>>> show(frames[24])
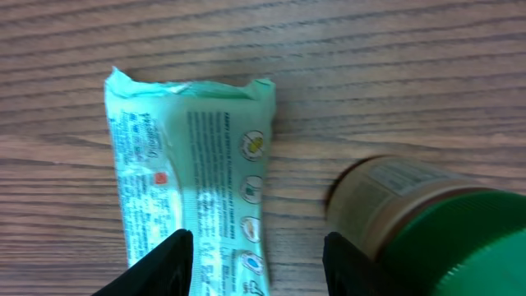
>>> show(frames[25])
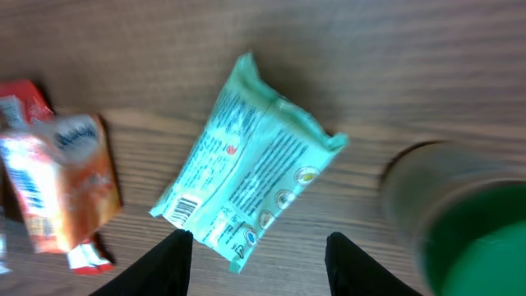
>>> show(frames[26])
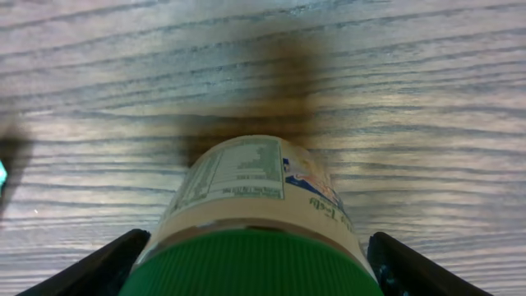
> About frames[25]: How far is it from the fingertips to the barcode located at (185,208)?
It measures 9.4 cm.
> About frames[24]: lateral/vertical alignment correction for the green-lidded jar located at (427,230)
4.5 cm to the right and 2.1 cm up.
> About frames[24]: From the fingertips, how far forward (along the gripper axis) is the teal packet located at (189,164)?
That'd be 2.8 cm.
